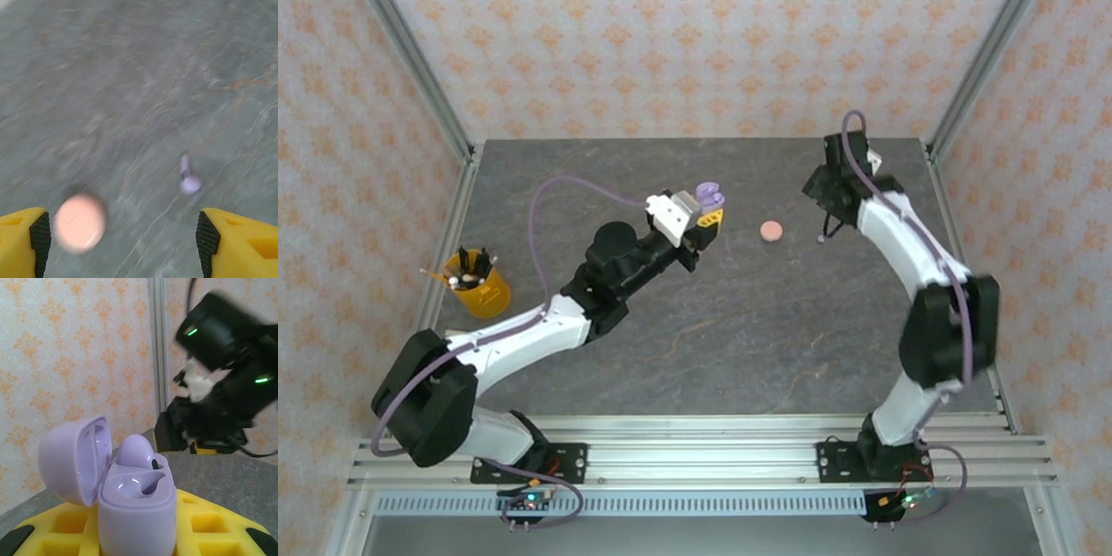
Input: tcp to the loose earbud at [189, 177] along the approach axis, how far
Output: 122mm
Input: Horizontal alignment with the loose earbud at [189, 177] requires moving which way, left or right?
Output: right
